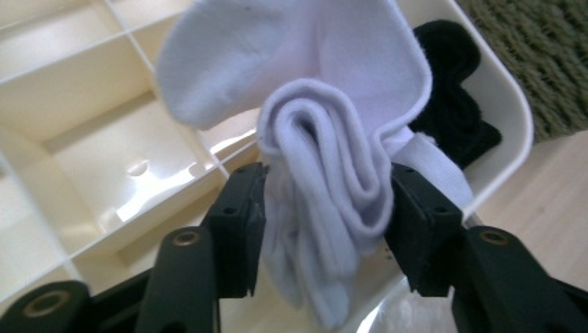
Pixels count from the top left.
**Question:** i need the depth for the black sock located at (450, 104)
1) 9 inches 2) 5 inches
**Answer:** 2) 5 inches

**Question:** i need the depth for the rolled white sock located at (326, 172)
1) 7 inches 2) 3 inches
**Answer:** 2) 3 inches

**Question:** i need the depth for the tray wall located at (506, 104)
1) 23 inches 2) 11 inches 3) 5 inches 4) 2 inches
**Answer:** 3) 5 inches

